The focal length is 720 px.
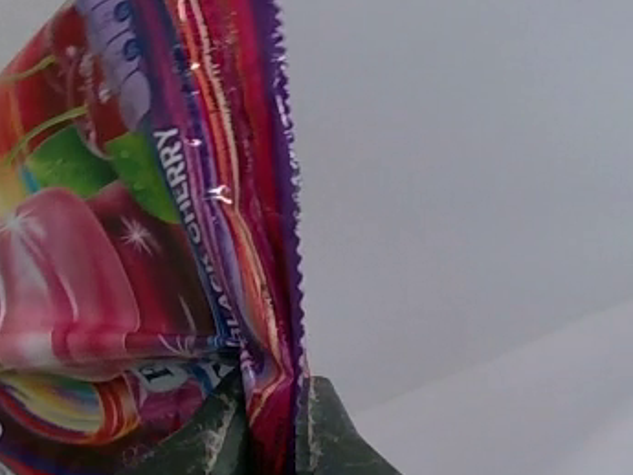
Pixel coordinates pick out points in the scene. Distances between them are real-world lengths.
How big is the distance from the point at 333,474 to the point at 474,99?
2.522 ft

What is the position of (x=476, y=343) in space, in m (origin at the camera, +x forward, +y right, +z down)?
(1.101, 0.245, 0.164)

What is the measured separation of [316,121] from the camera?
2.667 ft

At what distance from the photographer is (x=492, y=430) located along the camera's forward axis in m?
1.017

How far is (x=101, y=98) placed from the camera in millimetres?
146

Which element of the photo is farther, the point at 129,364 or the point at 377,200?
the point at 377,200

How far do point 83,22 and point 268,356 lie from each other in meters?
0.080

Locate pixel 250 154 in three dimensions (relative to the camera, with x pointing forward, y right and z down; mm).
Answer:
(128, -12, -14)

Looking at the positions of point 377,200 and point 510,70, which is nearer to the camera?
point 510,70

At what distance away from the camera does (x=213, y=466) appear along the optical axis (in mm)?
91

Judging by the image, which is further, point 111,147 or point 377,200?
point 377,200

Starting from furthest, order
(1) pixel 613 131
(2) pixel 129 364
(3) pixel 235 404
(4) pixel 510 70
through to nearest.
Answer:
(1) pixel 613 131, (4) pixel 510 70, (2) pixel 129 364, (3) pixel 235 404

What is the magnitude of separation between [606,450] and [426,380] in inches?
12.46

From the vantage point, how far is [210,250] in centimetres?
12.7

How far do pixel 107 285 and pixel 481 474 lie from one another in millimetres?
938

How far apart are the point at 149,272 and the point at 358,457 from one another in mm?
63

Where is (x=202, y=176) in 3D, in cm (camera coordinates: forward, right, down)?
(12.9, -2.0, -1.0)

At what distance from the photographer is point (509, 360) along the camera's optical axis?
107.5cm

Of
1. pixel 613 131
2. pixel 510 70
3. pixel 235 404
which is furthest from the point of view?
pixel 613 131

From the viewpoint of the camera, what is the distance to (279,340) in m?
0.120

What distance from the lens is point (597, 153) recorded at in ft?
2.884

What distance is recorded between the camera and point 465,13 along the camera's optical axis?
748mm

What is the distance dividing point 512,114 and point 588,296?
357mm
